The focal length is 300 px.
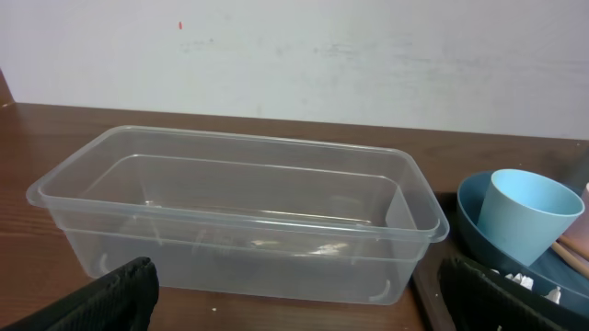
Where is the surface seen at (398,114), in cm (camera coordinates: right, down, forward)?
(20.1, -10.3, 59.3)

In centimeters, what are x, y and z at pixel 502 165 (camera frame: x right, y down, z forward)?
(35.0, -0.2, 50.5)

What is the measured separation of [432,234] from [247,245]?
135 mm

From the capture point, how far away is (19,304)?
0.796 feet

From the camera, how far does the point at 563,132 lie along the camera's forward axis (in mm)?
621

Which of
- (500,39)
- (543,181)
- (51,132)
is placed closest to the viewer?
(543,181)

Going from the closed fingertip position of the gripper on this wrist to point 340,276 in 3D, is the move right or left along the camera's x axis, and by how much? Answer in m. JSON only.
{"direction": "right", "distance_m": 0.036}

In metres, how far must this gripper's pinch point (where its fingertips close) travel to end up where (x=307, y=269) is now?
0.153

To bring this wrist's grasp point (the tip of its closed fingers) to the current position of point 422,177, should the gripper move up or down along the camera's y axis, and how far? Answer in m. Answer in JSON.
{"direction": "up", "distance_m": 0.023}

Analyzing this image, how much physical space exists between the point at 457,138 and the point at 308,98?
0.995 ft

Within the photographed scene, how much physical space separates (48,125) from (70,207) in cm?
41.2

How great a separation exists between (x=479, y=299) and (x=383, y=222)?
277 millimetres

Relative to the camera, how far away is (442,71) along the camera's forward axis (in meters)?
0.548

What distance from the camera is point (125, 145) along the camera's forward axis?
316 millimetres

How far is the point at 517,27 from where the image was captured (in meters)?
0.508

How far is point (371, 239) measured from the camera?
0.709 ft

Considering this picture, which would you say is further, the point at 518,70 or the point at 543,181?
the point at 518,70

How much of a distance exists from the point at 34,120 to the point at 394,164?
1.990 feet

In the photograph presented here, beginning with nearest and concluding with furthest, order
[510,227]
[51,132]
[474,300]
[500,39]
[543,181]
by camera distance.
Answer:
[474,300] < [510,227] < [543,181] < [51,132] < [500,39]

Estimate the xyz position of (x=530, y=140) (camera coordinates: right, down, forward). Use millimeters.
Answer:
(477, -53, 603)

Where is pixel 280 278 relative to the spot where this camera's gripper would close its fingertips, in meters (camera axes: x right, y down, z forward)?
(-0.013, 0.060, 0.154)

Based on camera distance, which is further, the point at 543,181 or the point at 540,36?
the point at 540,36

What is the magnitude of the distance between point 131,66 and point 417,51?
0.512m

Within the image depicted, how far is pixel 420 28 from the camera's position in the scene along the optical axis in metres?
0.508

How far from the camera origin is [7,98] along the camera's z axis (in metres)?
0.568

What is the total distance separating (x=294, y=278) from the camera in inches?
9.76
